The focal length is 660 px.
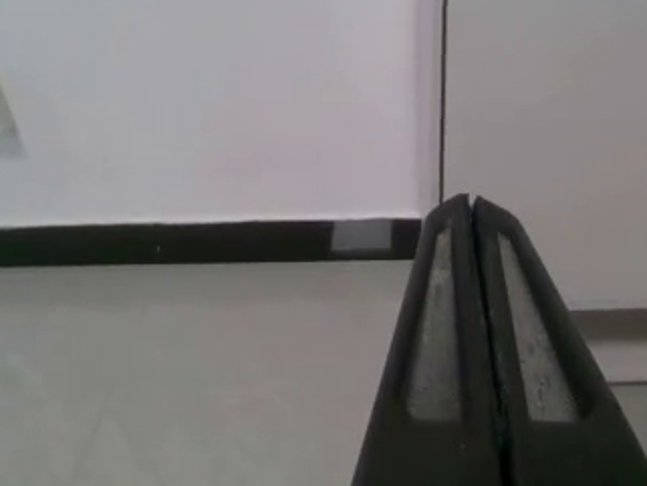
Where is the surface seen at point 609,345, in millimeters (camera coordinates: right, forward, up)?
(315, 685, -113)

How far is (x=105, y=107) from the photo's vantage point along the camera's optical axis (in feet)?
2.551

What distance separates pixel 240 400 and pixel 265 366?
4.9 centimetres

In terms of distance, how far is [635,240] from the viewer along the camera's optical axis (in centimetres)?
55.6

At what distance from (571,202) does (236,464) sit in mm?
409

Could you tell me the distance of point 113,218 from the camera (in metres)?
0.866

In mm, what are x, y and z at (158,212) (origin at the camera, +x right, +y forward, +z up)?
(-202, 855, 38)

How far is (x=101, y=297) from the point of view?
0.849 m

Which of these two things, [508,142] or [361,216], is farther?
[361,216]

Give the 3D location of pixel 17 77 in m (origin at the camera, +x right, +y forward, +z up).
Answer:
(-0.329, 0.764, 0.180)

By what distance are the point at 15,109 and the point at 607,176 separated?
0.644m

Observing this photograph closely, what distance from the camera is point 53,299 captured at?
0.855 metres

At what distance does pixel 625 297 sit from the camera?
59.9cm

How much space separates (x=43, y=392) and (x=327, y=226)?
36.8 centimetres

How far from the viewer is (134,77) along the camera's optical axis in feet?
2.474

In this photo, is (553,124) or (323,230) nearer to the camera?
(553,124)

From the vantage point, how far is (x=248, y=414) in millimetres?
707

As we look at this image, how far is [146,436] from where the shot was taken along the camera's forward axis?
70.1 cm

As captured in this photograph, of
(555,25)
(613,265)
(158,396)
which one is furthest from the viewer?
(158,396)

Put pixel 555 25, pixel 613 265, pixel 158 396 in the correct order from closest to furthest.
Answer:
pixel 555 25
pixel 613 265
pixel 158 396

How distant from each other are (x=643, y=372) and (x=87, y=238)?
691 millimetres

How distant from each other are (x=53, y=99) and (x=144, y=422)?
1.214 ft

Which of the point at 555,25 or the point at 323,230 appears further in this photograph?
the point at 323,230
